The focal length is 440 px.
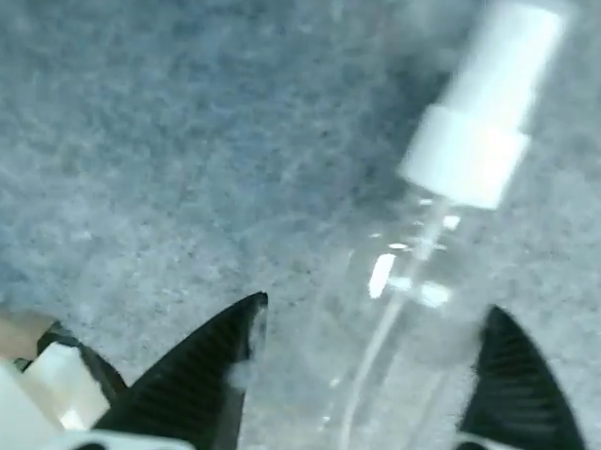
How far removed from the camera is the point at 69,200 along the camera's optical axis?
13.2cm

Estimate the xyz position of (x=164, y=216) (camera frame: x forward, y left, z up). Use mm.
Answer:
(131, 40, 2)

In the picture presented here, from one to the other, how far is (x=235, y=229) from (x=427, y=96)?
0.064 meters

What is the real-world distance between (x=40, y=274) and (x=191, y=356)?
3.01 inches

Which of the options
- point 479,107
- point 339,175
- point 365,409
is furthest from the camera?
point 365,409

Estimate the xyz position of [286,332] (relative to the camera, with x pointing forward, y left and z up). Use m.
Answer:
(0.145, 0.005, -0.036)

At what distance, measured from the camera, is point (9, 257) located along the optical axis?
0.464ft

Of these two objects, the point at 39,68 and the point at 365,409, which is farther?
the point at 365,409

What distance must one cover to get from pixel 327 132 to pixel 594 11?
0.067 m

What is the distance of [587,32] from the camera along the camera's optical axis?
0.100 metres

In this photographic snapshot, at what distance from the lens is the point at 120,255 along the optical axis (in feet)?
0.454

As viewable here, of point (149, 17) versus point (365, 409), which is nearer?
point (149, 17)

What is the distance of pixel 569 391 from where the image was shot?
144mm

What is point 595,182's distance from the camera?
11.4cm

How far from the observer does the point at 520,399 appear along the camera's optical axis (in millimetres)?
83

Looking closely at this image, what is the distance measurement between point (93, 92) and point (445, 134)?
0.090 metres

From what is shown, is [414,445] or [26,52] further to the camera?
[414,445]

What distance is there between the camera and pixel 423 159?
0.339ft

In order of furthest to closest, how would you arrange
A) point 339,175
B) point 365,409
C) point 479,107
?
point 365,409 → point 339,175 → point 479,107

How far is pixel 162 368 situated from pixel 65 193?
6.8 centimetres

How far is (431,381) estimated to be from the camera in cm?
14.8

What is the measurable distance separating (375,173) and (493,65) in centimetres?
3.8

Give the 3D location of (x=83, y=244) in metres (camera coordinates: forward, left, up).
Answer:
(0.138, 0.067, -0.006)
